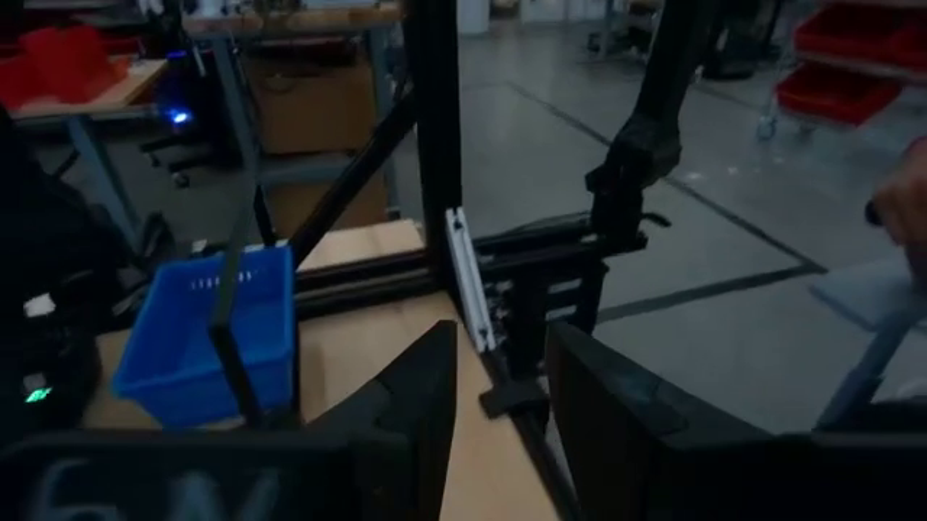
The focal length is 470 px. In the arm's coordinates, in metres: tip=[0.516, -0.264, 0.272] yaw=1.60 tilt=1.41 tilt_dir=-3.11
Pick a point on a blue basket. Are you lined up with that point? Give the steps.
Blue basket: at (178, 375)
Spot straight below the gripper: below the image
Gap right in the image ≈ -0.210 m
Gap up in the image ≈ 0.154 m
Image right, in the arm's axes = (cos(yaw), sin(yaw)) = (cos(1.60), sin(1.60)) = (-0.029, 1.000)
Image up, in the arm's axes = (-sin(yaw), cos(yaw)) = (-1.000, -0.029)
Move = gap right × image right + gap up × image up = -0.210 × (-0.029, 1.000) + 0.154 × (-1.000, -0.029) = (-0.148, -0.214) m
Goal = tip + move = (0.516, -0.264) + (-0.148, -0.214) = (0.368, -0.478) m
Distance to move = √((-0.148)² + (-0.214)²) = 0.260 m
Lined up (within 0.02 m)? 0.260 ≥ 0.02, so no
